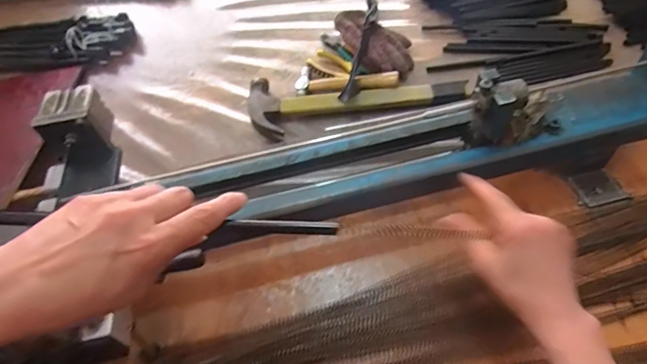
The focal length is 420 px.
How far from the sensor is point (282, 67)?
28.23 inches

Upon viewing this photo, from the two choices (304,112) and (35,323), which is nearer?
(35,323)

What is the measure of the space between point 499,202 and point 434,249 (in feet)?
0.448

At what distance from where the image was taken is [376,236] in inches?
20.02

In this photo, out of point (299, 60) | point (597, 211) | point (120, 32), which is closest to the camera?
point (597, 211)

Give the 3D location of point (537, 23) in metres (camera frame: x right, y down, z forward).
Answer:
(0.364, -0.269, 0.683)

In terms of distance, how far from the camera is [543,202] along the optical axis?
19.78 inches

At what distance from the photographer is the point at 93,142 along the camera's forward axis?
469 millimetres

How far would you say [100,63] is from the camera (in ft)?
2.583

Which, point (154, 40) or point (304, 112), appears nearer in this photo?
point (304, 112)

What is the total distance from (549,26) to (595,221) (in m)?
0.371

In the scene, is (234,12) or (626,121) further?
(234,12)

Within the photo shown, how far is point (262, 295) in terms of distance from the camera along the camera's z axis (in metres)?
0.493

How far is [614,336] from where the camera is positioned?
404mm

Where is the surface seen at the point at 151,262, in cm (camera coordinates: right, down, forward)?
(-10.4, 4.9, 26.4)

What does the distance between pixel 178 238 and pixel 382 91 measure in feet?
1.381

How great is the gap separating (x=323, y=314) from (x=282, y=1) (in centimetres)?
65.5

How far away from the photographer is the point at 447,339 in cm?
42.9

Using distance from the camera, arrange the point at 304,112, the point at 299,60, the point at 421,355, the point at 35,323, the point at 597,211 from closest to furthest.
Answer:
the point at 35,323, the point at 421,355, the point at 597,211, the point at 304,112, the point at 299,60

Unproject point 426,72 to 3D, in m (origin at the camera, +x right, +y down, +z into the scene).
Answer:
(0.171, -0.180, 0.677)

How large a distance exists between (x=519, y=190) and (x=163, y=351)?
448 millimetres

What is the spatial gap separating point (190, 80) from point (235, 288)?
39.9cm

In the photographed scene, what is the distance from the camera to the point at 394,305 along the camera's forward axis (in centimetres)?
45.3
